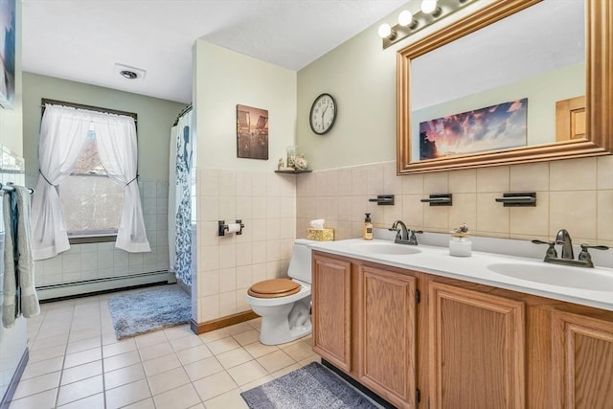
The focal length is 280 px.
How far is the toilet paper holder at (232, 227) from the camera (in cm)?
237.5
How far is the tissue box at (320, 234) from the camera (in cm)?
235.5
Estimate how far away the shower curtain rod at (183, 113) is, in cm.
302.3
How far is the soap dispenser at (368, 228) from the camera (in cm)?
201.4
